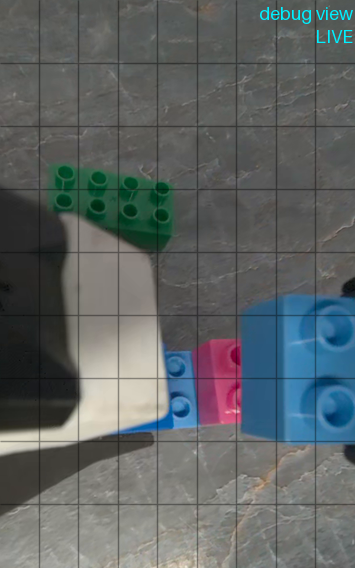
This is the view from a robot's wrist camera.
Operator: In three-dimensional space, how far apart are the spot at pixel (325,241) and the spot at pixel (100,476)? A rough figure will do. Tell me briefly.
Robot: About 20 centimetres, straight-line.
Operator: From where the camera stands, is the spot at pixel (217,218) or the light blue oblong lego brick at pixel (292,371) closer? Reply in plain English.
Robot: Going with the light blue oblong lego brick at pixel (292,371).
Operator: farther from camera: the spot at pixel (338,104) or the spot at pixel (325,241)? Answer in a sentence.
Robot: The spot at pixel (338,104) is the farther one.
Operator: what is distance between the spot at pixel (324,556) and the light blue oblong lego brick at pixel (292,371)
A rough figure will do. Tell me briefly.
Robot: Around 19 centimetres, point to point.
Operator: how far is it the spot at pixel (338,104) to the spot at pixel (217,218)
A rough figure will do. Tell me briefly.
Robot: About 14 centimetres apart.
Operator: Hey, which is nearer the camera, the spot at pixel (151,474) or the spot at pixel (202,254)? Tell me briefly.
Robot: The spot at pixel (151,474), it seems.
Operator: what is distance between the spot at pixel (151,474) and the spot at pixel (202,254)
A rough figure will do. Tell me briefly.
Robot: About 13 centimetres.
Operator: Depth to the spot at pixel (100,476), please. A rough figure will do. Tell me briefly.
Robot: Somewhere near 19 centimetres.
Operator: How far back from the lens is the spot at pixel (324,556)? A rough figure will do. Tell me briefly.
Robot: Around 20 centimetres.
